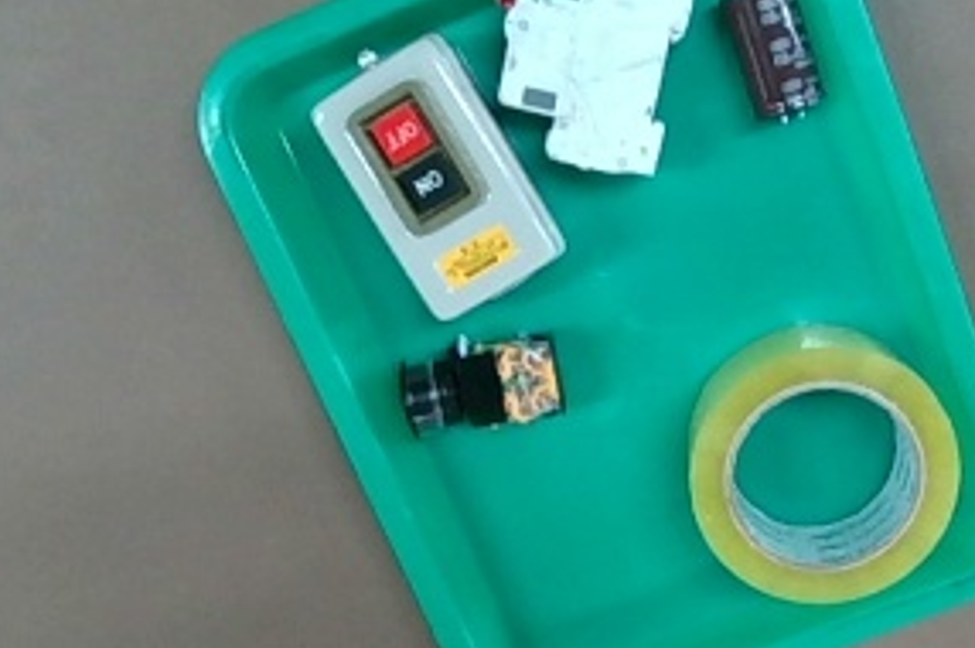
Disregarding distance from the camera, which is smaller: the tape or the green tray seen at <584, 612>?
Answer:
tape
Seen from the wrist camera, is moving the tape toward the green tray seen at <584, 612> a move to the right or to the left?
Answer:
left
